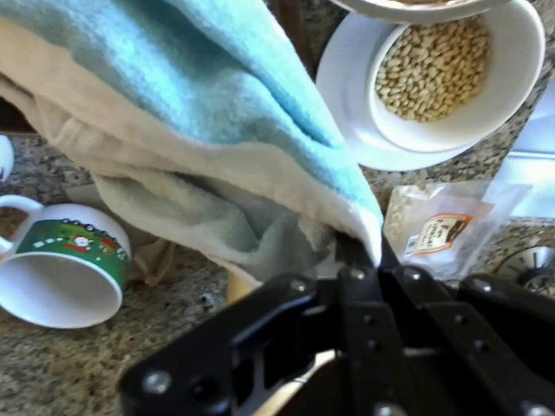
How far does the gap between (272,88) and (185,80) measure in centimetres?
2.8

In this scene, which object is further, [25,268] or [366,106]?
[25,268]

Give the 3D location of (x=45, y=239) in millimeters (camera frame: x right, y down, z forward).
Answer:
(-208, 28, 382)

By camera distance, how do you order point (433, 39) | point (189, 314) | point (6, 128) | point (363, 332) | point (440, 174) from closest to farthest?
point (363, 332) < point (6, 128) < point (433, 39) < point (440, 174) < point (189, 314)

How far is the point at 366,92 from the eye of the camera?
323 mm

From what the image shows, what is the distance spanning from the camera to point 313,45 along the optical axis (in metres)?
0.351

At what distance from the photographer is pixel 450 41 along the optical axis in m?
0.335

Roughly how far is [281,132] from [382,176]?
0.341m

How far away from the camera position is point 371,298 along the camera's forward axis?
4.47 inches

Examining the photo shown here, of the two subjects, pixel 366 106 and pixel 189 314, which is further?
pixel 189 314

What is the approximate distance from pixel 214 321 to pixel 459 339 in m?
0.056

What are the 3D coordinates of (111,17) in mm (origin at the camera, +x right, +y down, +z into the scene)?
(-49, -56, 125)

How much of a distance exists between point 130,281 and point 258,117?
1.391 feet

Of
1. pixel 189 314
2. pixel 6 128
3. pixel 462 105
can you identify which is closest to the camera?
pixel 6 128

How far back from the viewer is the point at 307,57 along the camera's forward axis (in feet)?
1.170

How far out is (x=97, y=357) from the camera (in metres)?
0.463

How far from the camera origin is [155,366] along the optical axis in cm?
8.9

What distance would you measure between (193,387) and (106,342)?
43.9 cm

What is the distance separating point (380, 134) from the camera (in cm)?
34.9

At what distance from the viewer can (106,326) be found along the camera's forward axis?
0.484m

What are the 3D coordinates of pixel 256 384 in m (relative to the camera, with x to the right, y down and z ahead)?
(-0.005, 0.044, 0.106)

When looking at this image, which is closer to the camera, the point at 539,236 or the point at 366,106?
the point at 366,106

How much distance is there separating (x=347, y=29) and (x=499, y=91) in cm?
13.8
